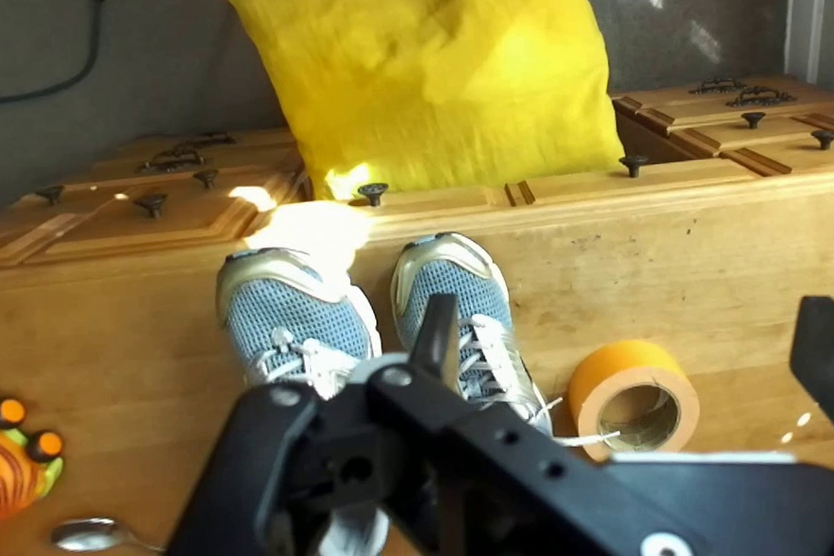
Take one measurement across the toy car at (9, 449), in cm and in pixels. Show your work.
True span ≈ 10.3 cm
Endpoints: (9, 397), (9, 514)
Span in the image = 514 - 397 = 117 px
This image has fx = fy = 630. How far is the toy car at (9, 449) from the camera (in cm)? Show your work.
Distance from the camera = focal length * true span / span in the image = 630 * 10.3 / 117 = 55.5 cm
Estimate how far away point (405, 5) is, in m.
0.714
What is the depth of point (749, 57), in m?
1.281
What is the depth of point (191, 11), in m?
1.137
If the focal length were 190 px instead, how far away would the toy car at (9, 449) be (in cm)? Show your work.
Distance from the camera = focal length * true span / span in the image = 190 * 10.3 / 117 = 16.7 cm
